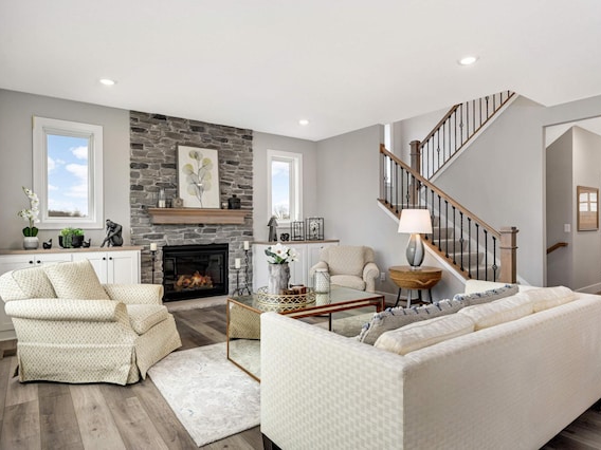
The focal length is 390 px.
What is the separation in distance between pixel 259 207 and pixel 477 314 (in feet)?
16.3

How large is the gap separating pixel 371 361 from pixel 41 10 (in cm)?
322

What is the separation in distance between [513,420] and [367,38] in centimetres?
281

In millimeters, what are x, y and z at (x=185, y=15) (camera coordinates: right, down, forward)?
(-825, -1512, 2851)

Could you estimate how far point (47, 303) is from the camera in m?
2.80

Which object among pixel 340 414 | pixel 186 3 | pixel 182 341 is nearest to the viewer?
pixel 340 414

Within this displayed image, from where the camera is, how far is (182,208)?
5.51m

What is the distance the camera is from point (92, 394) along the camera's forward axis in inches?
107

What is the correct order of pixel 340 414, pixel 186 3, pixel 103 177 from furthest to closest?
1. pixel 103 177
2. pixel 186 3
3. pixel 340 414

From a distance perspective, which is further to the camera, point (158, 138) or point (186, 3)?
point (158, 138)

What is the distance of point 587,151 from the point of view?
634 cm

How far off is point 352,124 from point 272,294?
3536 mm

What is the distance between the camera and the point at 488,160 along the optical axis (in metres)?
5.79

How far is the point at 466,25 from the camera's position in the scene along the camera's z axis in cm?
294

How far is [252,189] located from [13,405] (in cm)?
432

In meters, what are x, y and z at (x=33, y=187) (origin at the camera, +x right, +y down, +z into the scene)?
(-3.10, -0.44, 4.63)

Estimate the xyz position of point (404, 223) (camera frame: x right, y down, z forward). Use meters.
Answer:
(1.26, -0.02, 4.70)

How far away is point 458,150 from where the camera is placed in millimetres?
6239

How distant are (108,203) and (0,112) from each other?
147cm

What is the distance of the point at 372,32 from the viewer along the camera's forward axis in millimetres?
3066

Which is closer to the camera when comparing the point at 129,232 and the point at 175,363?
the point at 175,363

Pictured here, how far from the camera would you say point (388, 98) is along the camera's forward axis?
15.5 feet

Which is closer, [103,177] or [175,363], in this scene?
[175,363]
